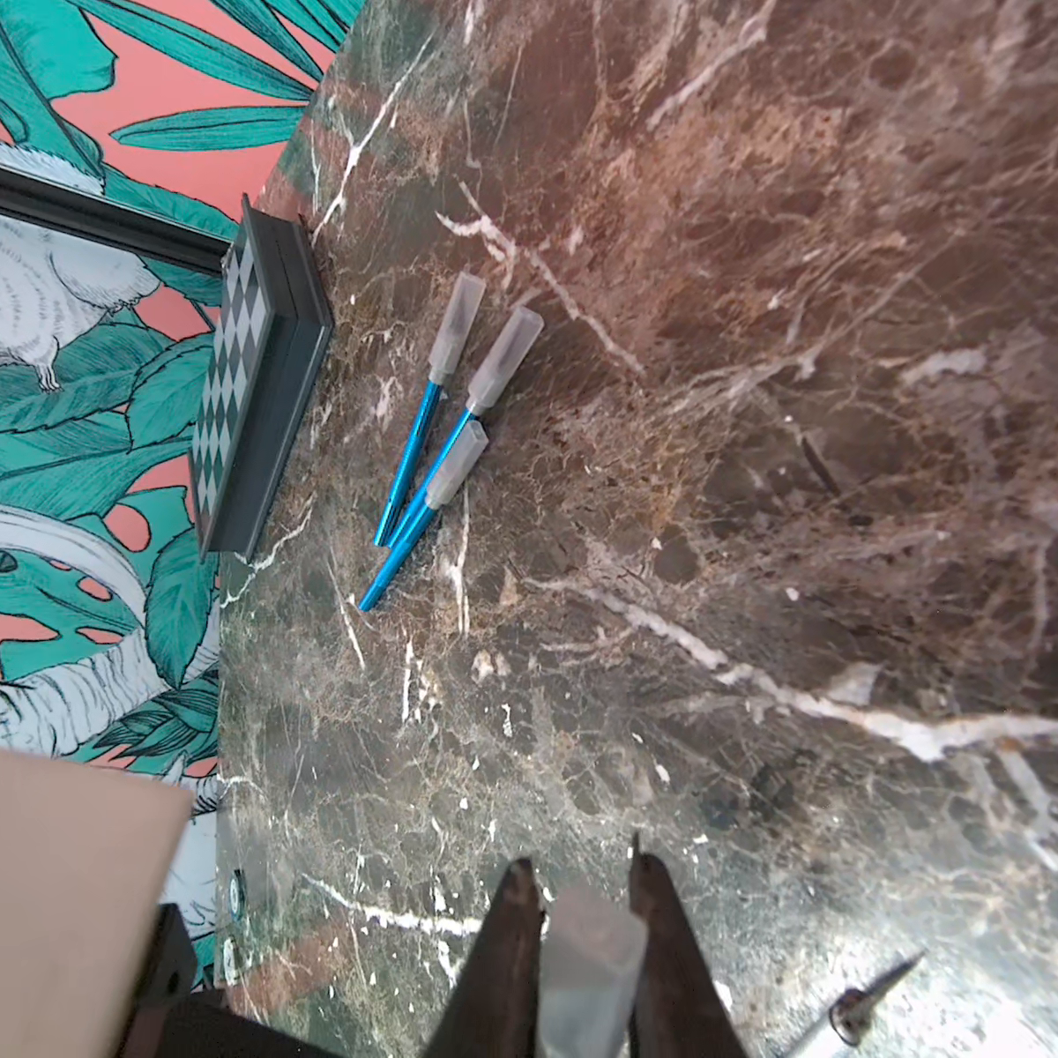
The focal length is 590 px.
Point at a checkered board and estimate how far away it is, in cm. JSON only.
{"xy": [277, 314], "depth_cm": 37.5}
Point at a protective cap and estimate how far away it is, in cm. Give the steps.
Position in the image: (524, 324)
Edge pixels: (471, 411), (532, 312)
Span in pixels = √((532 - 471)² + (411 - 312)²) = 116 px
True span ≈ 4.7 cm
Distance = focal length × true span / span in pixels = 590 × 4.7 / 116 = 23.9 cm
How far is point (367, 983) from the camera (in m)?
0.330
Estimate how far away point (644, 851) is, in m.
0.185
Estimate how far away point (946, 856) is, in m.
0.124
